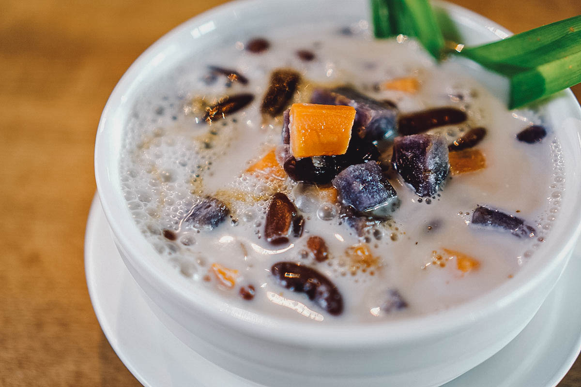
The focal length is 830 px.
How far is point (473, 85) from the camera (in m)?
0.236
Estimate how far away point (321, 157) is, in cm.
20.3
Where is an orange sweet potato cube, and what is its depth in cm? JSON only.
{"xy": [320, 129], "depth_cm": 19.9}
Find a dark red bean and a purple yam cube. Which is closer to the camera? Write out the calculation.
Dark red bean: pixel (309, 285), depth ≈ 18.4 cm
Purple yam cube: pixel (366, 111), depth ≈ 21.1 cm
Depths: 18.4 < 21.1
Answer: dark red bean
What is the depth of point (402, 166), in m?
0.208
